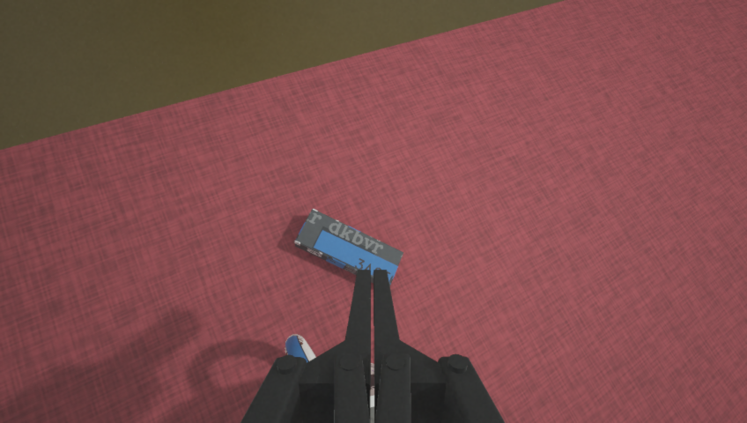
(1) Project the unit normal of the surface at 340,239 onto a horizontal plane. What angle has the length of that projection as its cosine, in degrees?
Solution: 90°.
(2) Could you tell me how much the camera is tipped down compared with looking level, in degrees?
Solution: 69°.
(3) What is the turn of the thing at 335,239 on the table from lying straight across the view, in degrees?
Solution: 24°.
